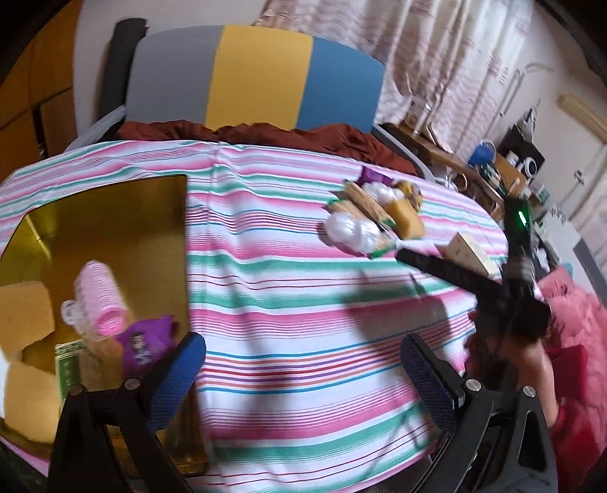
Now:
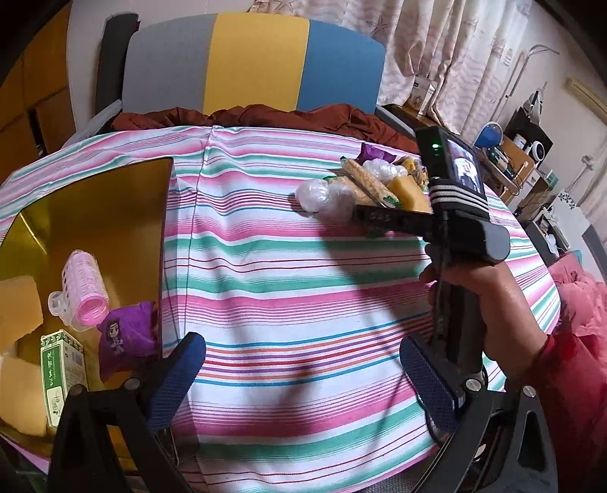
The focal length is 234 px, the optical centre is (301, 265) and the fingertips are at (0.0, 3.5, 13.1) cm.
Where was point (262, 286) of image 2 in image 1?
[274, 303]
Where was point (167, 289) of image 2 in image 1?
[185, 303]
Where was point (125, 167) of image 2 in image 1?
[139, 180]
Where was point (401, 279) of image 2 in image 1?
[402, 297]
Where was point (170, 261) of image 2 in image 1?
[186, 277]
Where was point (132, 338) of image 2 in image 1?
[159, 350]
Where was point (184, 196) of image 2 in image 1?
[196, 213]
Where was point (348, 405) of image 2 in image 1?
[356, 408]
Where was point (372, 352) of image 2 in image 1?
[377, 361]
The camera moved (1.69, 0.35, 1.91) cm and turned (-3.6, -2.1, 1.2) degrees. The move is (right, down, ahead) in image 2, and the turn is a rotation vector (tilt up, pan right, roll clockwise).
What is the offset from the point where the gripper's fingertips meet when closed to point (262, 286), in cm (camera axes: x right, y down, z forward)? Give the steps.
Same point in image 1: (274, 303)
Lens distortion: small
Corrected for the turn = (274, 303) rotated by (3.6, 2.1, -1.2) degrees = (283, 288)
Parallax in x = 283 - 262 = 21 px
Pixels from centre = 283 - 301 = -18 px
Depth = (focal length × move right - pixels from centre × move ahead) / parallax = (234 × 1.69 - (-18) × 1.91) / 21 = (395.46 - (-34.38)) / 21 = 429.84 / 21 = 20.5 cm
Right of the camera = (x - centre x) × depth / focal length = (262 - 301) × 20.5 / 234 = -3.4 cm
Down from the camera = (y - centre y) × depth / focal length = (286 - 265) × 20.5 / 234 = 1.8 cm
From the fingertips = (right, down, depth) - fingertips = (-3.4, 1.8, 20.5) - (0.0, 3.5, 13.1) = (-3.4, -1.7, 7.4) cm
Would closing now pinch that exact spot? no
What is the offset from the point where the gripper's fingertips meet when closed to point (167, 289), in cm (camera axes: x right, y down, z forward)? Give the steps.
Same point in image 1: (185, 303)
Lens distortion: too large to triangulate
Estimated depth ≈ 13.8 cm
Right of the camera ≈ -9.0 cm
Down from the camera ≈ 1.6 cm
From the fingertips = (right, down, depth) - fingertips = (-9.0, 1.6, 13.8) - (0.0, 3.5, 13.1) = (-9.0, -1.9, 0.7) cm
Would closing now pinch that exact spot? no
